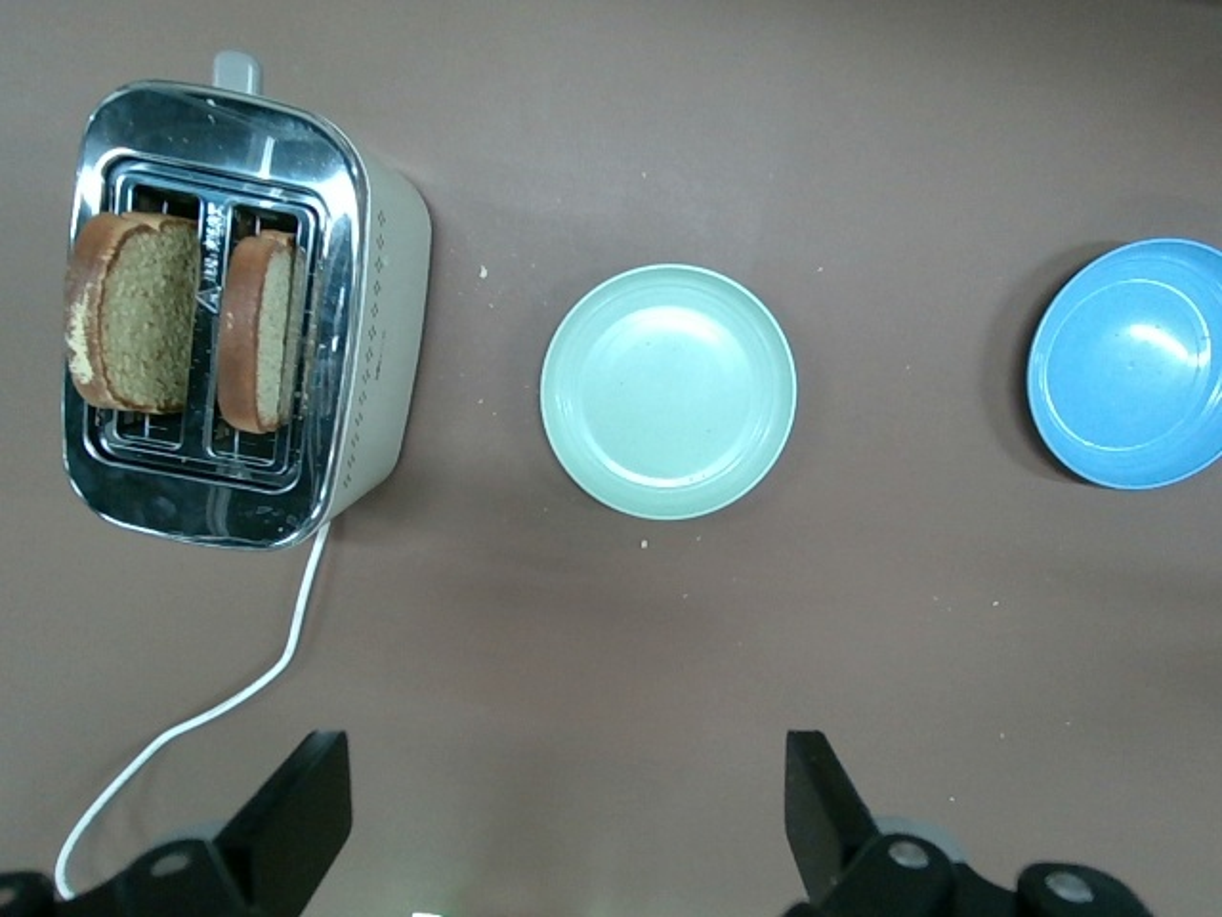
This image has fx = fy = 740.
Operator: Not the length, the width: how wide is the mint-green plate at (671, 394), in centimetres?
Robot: 20.0
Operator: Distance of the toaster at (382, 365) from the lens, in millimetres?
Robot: 479
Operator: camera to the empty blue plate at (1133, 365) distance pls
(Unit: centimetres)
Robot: 60.0
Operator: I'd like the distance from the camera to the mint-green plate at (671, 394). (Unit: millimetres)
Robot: 592
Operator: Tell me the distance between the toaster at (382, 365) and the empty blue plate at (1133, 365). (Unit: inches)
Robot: 23.1
